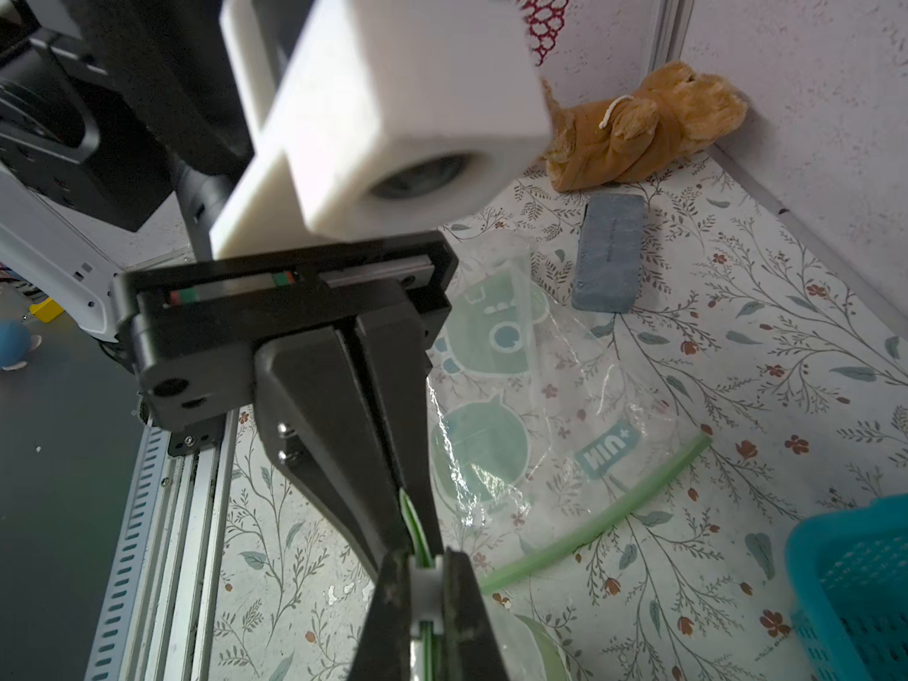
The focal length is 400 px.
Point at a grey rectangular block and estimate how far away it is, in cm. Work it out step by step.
Pixel: (609, 253)
Edges: (578, 248), (641, 255)
Apparent span = √((641 − 578)² + (255 − 248)²) = 63 px
Physical span ≈ 7.1 cm
Depth = focal length × physical span ÷ apparent span = 400 × 7.1 ÷ 63 = 45.1 cm
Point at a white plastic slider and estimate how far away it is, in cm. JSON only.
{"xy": [425, 590], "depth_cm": 8.8}
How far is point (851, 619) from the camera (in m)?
0.288
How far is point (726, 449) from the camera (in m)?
0.368
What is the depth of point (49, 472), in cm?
54.3
